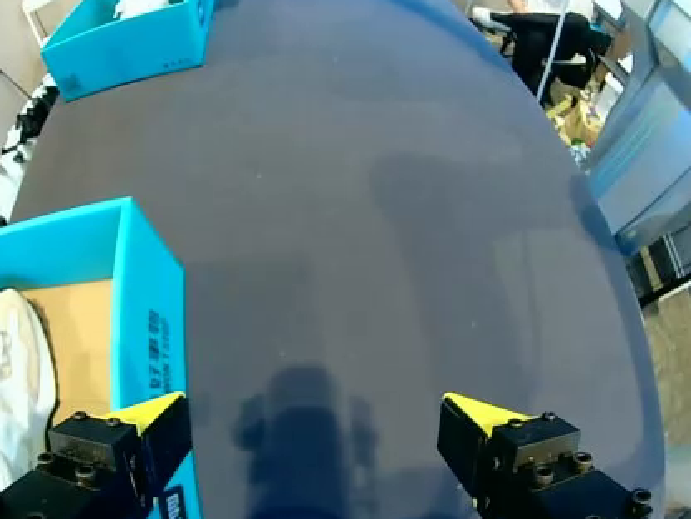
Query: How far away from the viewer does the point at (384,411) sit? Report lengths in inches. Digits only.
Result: 12.9
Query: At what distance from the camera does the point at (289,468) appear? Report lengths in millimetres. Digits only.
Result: 294
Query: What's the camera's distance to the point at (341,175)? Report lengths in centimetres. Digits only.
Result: 44.6
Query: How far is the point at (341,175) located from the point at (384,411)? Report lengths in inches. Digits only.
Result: 11.4
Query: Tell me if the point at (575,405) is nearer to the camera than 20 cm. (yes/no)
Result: no
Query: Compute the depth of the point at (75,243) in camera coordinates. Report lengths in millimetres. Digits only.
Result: 267
